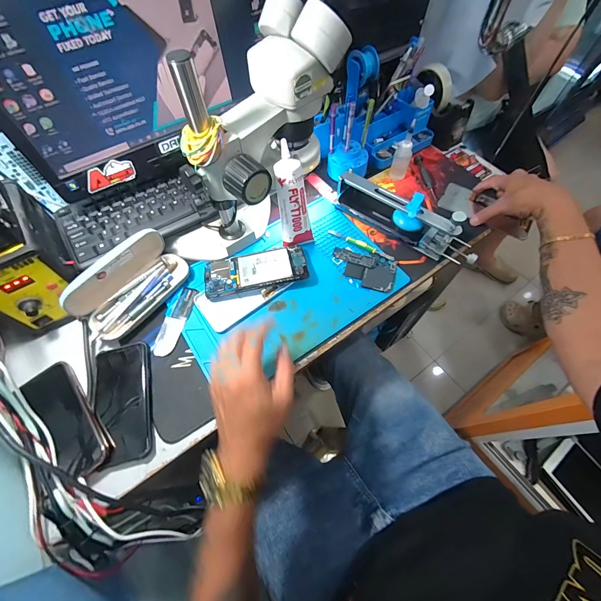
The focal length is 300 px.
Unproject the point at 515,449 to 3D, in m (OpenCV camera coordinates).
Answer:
(0.500, 0.345, 0.700)

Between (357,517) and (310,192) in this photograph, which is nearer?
(357,517)

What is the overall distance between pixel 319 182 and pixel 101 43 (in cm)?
36.5

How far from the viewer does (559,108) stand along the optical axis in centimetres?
132.9

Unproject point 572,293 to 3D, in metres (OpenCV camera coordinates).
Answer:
(0.339, -0.008, 0.375)

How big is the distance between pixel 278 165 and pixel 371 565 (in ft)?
1.771

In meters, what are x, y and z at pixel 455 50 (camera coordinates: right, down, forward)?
(0.314, -0.509, 0.612)

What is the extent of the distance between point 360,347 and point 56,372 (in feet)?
1.644

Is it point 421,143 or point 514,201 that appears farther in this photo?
point 421,143

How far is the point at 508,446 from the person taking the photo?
2.323ft

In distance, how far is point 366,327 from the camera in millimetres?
839

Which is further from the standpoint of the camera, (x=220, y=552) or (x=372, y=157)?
(x=372, y=157)

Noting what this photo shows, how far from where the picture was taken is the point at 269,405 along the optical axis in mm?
311

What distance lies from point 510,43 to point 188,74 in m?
0.601

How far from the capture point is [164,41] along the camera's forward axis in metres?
0.374

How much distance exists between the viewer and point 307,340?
1.434 ft

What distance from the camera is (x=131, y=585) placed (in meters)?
0.409

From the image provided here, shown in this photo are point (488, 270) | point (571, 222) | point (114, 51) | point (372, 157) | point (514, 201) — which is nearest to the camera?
point (114, 51)

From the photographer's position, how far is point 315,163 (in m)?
0.467

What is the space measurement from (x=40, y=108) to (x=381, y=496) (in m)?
0.692

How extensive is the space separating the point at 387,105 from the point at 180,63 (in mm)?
444

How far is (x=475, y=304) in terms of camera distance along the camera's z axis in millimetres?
1266

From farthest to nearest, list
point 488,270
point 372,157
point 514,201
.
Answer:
point 488,270
point 372,157
point 514,201
